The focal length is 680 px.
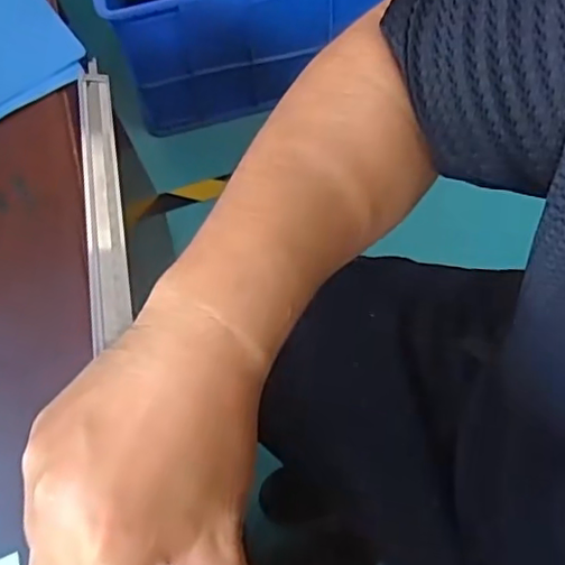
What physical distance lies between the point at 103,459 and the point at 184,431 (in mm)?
28

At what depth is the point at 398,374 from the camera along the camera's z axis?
1.750 ft

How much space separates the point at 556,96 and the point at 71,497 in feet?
0.74

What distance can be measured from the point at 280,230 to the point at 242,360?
5.6 centimetres

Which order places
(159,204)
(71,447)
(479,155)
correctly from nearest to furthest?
(71,447) → (479,155) → (159,204)

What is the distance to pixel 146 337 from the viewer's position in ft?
0.89

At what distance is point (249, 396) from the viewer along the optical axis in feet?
0.88

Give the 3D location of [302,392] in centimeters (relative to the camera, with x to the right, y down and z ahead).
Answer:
(1.4, 8.0, 55.3)

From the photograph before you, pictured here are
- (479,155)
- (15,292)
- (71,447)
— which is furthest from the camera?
(15,292)

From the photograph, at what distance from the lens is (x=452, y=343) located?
49.3 cm

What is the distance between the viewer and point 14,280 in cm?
54.9

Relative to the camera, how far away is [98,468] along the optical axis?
9.53 inches

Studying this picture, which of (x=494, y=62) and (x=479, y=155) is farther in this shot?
(x=479, y=155)

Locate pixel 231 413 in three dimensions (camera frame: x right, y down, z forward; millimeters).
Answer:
(-19, 46, 263)

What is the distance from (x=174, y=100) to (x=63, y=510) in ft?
3.31

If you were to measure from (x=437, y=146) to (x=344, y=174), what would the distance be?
0.166 ft

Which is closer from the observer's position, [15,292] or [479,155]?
[479,155]

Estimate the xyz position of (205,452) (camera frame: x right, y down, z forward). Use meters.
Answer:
(-0.028, 0.057, 0.255)

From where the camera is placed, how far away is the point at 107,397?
0.26 m

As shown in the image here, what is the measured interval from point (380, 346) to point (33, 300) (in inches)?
11.02

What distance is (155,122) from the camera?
1199 millimetres

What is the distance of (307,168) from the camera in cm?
30.2
